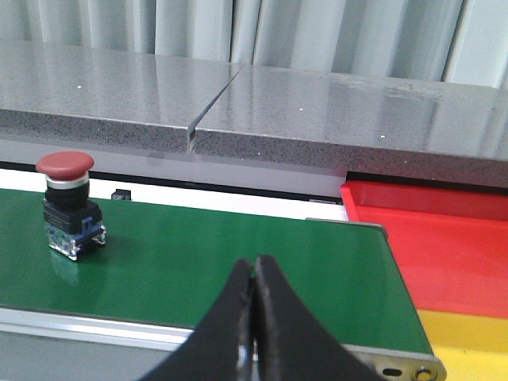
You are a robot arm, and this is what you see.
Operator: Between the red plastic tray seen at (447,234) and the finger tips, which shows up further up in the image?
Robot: the red plastic tray seen at (447,234)
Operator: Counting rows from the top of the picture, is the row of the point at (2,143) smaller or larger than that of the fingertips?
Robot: smaller
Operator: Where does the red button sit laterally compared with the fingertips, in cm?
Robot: left by 12.7 cm
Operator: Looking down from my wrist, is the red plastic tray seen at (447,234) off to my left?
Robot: nope
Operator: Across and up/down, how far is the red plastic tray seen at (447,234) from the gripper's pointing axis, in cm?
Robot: right by 24.5 cm; down by 16.4 cm
